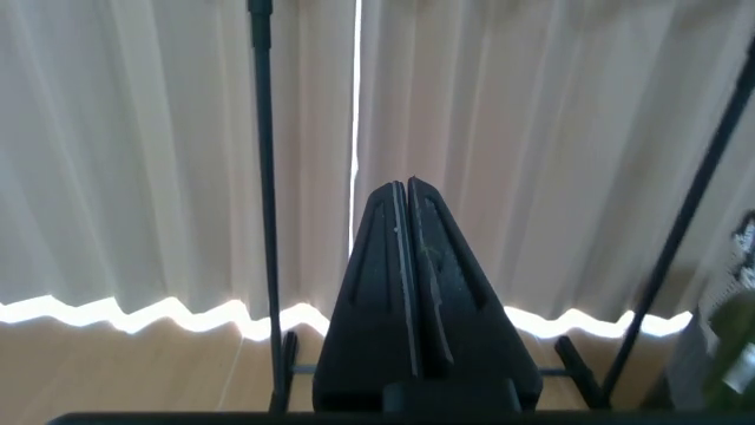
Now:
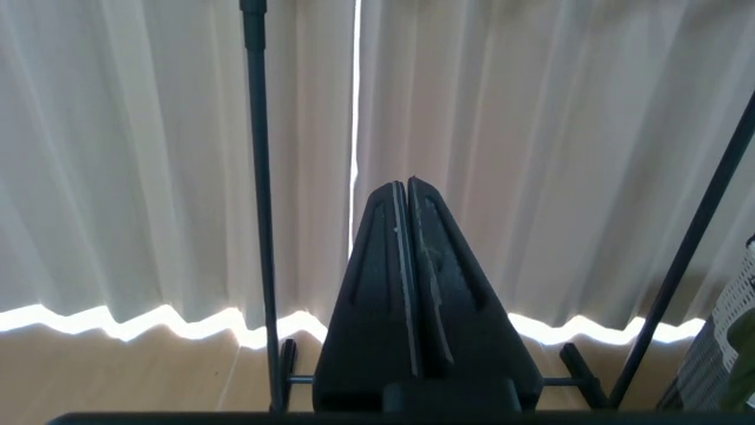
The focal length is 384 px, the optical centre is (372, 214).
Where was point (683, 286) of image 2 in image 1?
[674, 280]
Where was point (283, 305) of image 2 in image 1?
[286, 297]
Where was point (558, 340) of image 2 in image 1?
[553, 333]
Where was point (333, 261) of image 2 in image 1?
[334, 256]
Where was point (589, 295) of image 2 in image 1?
[583, 289]
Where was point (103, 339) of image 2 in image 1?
[109, 331]
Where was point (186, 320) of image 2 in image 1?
[192, 311]
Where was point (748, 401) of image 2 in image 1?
[726, 381]
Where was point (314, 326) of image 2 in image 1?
[315, 318]
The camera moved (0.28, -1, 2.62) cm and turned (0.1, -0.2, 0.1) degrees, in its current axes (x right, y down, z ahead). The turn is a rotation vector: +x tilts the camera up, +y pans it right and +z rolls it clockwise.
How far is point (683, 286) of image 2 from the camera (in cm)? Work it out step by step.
Same point in image 1: (674, 280)
Lens distortion: small
Without the rotation = (674, 280) rotated by (-0.1, 0.2, -0.1) degrees = (676, 280)
Parallax in x = 676 - 683 = -7 px, too small to triangulate
Estimated depth ≈ 104.6 cm
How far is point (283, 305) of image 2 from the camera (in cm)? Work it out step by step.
Same point in image 1: (286, 297)
Lens distortion: small
Without the rotation = (286, 297) rotated by (-0.1, 0.2, -0.1) degrees = (288, 298)
Parallax in y = 298 - 305 = -7 px, too small to triangulate
Estimated depth ≈ 102.5 cm
